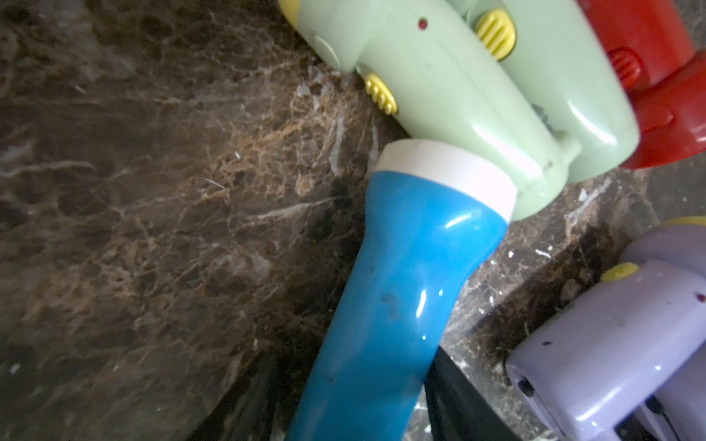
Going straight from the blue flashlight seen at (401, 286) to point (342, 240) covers 3.9 cm.
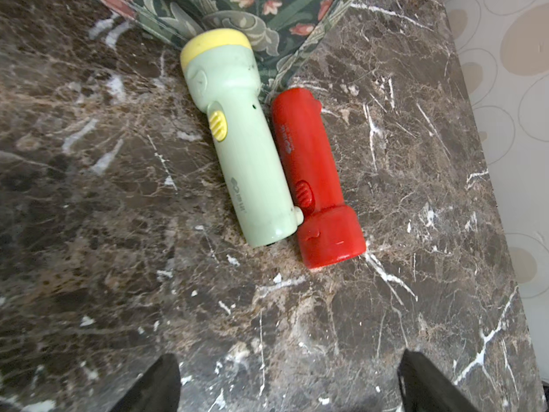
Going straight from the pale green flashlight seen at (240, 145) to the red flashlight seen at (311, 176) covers 5.5 cm.
